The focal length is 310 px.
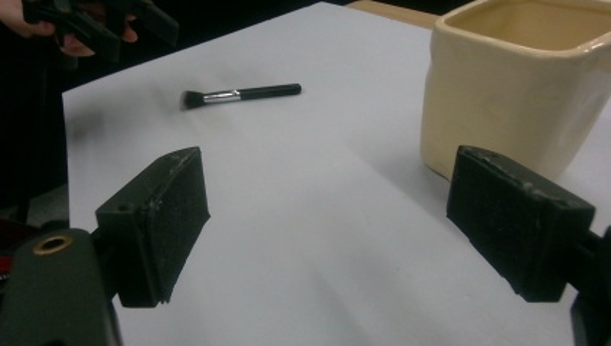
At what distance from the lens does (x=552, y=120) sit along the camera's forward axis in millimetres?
161

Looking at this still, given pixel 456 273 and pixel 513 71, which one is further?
pixel 456 273

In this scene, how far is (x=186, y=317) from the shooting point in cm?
19.1

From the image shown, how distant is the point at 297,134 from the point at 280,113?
1.98 inches

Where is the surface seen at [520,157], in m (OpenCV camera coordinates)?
(0.124, -0.009, 0.178)

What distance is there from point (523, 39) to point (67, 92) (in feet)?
1.959

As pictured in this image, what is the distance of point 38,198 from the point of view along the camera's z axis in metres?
1.159

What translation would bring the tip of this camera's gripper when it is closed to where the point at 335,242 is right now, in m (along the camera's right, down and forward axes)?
(0.012, 0.041, 0.102)

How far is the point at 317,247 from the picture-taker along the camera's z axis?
214 mm

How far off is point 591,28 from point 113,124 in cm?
46.3

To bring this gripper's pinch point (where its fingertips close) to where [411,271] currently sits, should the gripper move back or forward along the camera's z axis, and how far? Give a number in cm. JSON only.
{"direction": "forward", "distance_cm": 7.6}

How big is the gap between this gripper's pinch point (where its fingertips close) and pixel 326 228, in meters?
0.117

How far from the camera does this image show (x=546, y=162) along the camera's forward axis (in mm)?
185

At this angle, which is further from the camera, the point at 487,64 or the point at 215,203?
the point at 215,203

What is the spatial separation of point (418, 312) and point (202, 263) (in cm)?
14.3

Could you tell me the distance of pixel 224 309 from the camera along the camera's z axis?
0.629 feet

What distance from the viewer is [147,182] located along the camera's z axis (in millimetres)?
79

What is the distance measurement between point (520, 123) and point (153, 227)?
181 mm

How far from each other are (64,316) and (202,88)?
1.357 feet

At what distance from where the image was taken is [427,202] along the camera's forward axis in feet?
0.739

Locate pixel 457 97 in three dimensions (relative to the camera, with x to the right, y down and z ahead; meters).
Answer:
(0.091, -0.045, 0.187)

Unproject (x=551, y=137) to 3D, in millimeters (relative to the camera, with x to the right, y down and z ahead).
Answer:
(134, -19, 170)

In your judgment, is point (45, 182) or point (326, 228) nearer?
point (326, 228)

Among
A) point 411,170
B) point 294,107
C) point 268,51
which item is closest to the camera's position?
point 411,170

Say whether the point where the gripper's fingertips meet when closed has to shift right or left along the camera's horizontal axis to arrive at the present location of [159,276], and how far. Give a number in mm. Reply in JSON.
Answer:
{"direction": "left", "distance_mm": 43}

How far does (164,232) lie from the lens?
76 millimetres

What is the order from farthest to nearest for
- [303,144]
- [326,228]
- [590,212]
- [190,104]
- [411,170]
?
1. [190,104]
2. [303,144]
3. [411,170]
4. [326,228]
5. [590,212]
